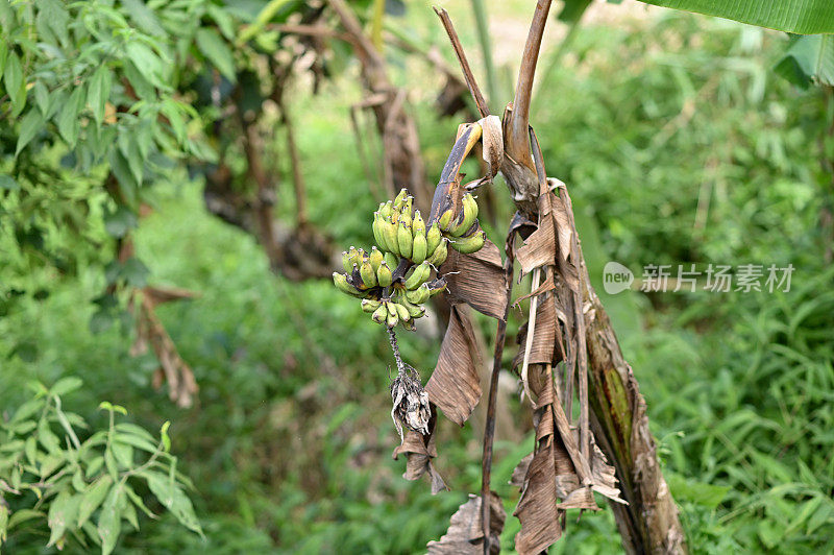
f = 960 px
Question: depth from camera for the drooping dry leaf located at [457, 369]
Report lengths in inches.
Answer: 100.0

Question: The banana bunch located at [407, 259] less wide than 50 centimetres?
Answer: Yes.

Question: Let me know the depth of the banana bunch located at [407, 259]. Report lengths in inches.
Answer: 93.8

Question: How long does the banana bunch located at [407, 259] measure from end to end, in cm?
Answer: 37.2

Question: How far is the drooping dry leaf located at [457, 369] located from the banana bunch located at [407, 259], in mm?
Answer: 355

